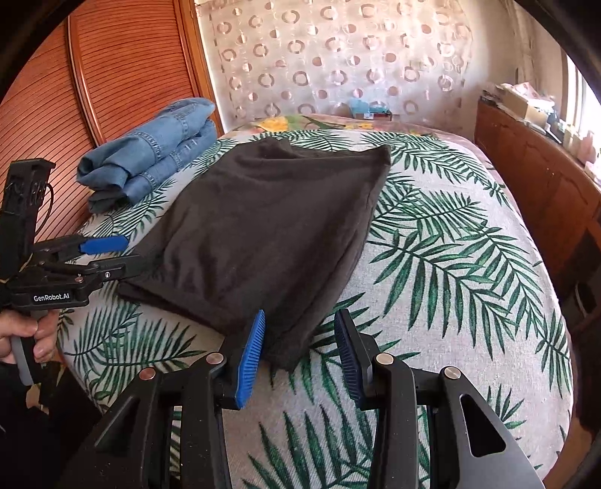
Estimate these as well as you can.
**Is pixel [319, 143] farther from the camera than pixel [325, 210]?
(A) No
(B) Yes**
B

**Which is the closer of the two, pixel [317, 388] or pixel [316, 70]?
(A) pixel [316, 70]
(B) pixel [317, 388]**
B

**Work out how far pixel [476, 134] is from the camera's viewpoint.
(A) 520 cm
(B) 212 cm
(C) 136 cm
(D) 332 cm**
C

